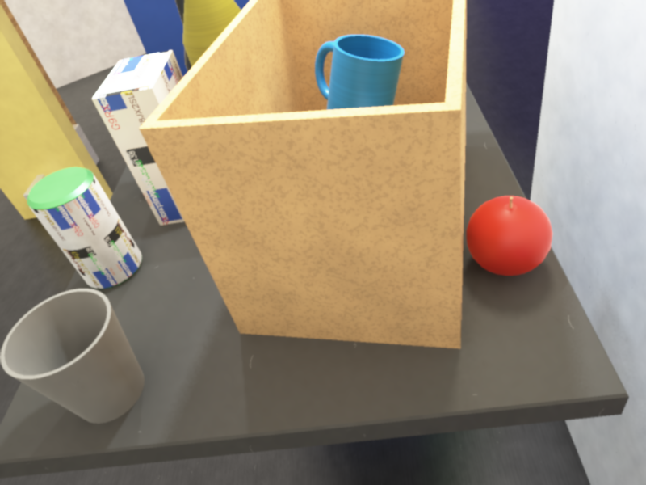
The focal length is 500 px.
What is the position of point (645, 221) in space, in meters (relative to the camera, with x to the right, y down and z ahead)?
(0.444, -0.028, 0.685)

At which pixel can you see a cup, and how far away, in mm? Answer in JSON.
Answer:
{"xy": [63, 339], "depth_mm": 430}

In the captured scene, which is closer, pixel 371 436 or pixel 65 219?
pixel 371 436

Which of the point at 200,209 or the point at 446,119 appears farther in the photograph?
the point at 200,209

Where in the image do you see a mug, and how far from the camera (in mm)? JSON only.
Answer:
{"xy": [359, 73], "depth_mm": 453}

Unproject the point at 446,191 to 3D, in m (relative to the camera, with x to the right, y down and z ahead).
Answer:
(0.076, -0.031, 0.304)

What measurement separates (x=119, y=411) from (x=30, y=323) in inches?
4.05

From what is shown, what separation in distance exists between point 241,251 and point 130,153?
24.3 cm

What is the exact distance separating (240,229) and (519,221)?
0.757 feet

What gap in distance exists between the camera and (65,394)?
0.377m

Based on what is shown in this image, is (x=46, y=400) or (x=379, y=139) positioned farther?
(x=46, y=400)

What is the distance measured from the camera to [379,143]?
0.290m

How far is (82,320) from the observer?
0.432 meters

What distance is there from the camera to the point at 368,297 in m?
0.390

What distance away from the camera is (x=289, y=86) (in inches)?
22.17

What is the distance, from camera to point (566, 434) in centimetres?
113.8

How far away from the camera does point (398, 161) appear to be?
0.296 m

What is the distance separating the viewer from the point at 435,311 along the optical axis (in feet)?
1.264

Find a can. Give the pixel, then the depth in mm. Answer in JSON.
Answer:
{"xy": [85, 226], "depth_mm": 491}

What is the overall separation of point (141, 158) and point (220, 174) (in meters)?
0.258
